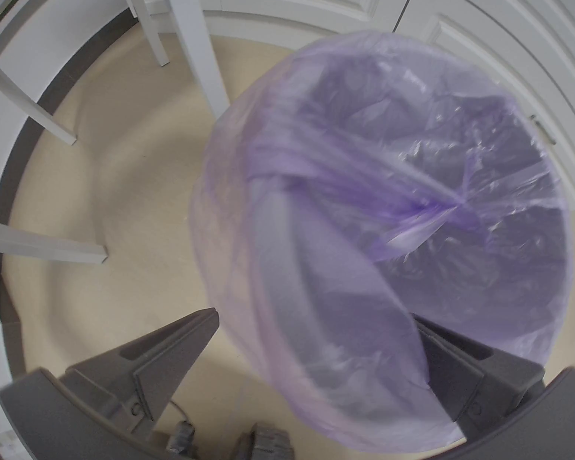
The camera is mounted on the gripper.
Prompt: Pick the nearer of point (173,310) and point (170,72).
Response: point (173,310)

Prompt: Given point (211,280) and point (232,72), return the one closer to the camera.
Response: point (211,280)

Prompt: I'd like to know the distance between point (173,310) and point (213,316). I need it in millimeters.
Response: 253 millimetres

